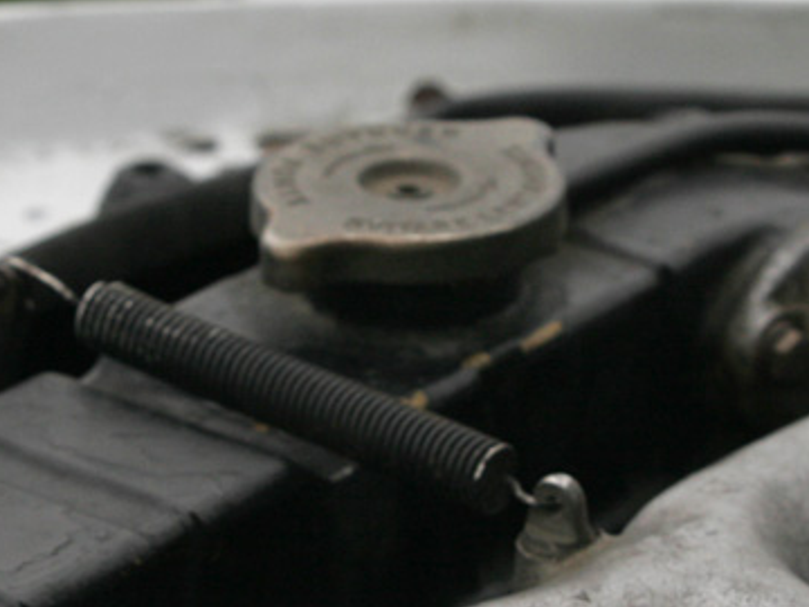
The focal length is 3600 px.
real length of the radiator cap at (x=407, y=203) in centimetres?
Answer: 6.8 centimetres
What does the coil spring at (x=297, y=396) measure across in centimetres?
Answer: 1.4 centimetres
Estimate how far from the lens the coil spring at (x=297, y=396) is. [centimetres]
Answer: 73.2 centimetres
